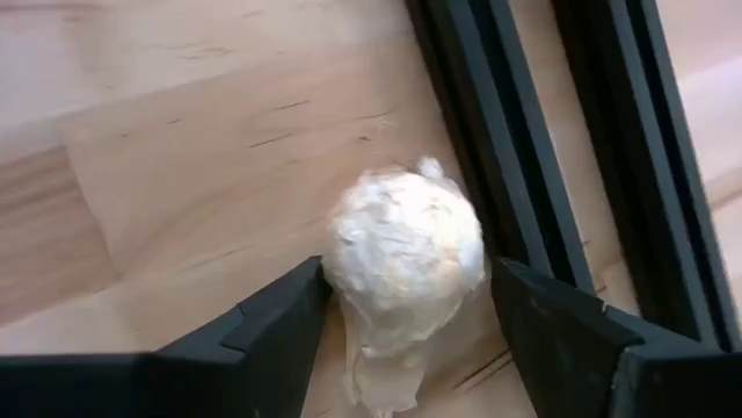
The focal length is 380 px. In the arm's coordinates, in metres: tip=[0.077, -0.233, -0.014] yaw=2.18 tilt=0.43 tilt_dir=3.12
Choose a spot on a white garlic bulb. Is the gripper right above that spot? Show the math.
White garlic bulb: pixel (404, 258)
Where the gripper would land: (416, 274)
Offset right in the image ≈ -0.010 m
Offset up in the image ≈ 0.008 m
Image right, in the arm's axes = (cos(yaw), sin(yaw)) = (cos(2.18), sin(2.18)) = (-0.572, 0.820)
Image up, in the arm's axes = (-sin(yaw), cos(yaw)) = (-0.820, -0.572)
Move = offset right * image right + offset up * image up = -0.010 * (-0.572, 0.820) + 0.008 * (-0.820, -0.572) = (-0.001, -0.013) m
New position = tip + move = (0.077, -0.233) + (-0.001, -0.013) = (0.076, -0.246) m
Length of the move = sqrt((-0.001)^2 + (-0.013)^2) = 0.013 m
Lined up (within 0.02 m)? 0.013 < 0.02, so yes
